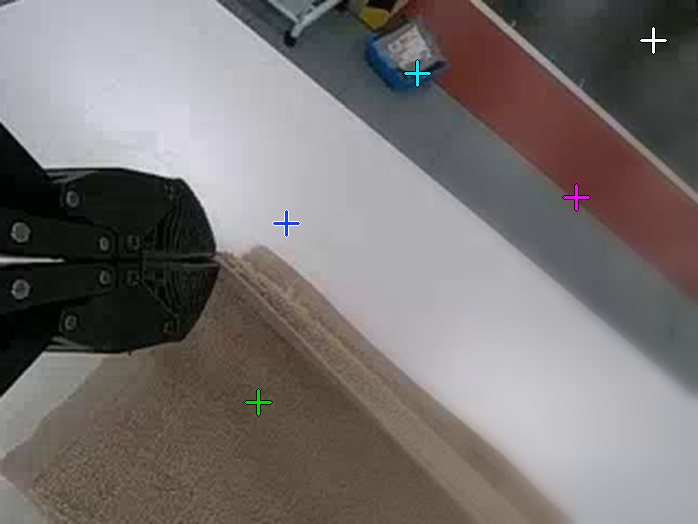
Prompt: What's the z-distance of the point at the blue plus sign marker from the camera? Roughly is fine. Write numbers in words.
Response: Thirty-two centimetres

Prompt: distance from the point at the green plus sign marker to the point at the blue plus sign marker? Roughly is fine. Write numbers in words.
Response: Twelve centimetres

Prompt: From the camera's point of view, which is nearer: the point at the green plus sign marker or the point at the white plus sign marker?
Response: The point at the green plus sign marker

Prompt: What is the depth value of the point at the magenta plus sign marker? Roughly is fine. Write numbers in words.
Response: Two hundred three centimetres

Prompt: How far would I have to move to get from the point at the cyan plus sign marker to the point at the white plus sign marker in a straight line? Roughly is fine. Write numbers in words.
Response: Three hundred four centimetres

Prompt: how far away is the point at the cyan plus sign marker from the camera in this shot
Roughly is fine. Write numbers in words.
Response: One hundred seventy-eight centimetres

